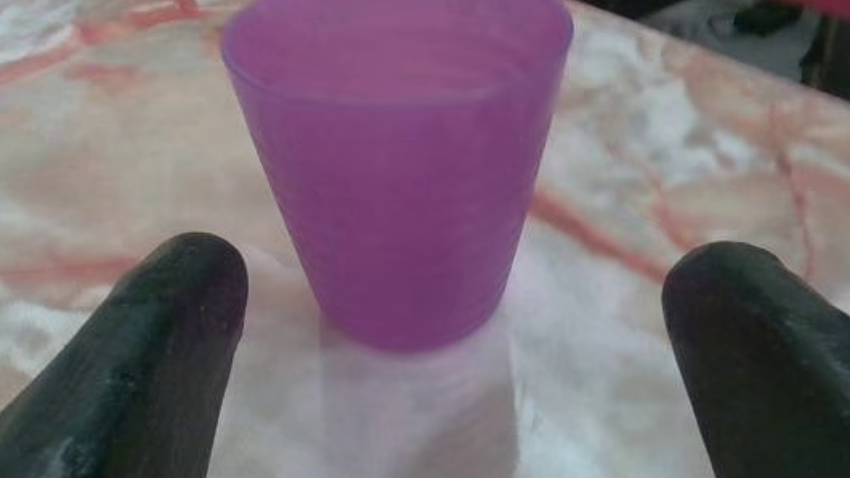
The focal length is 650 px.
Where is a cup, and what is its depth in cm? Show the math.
Pixel: (424, 226)
Endpoints: (276, 198), (555, 97)
Size in pixels = sqrt((555 - 276)^2 + (198 - 97)^2) = 297 px
True size: about 6.2 cm
Distance from the camera = focal length * true size / size in pixels = 650 * 6.2 / 297 = 13.6 cm
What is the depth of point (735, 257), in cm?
8.9
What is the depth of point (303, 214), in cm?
13.7
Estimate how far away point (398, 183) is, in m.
0.122
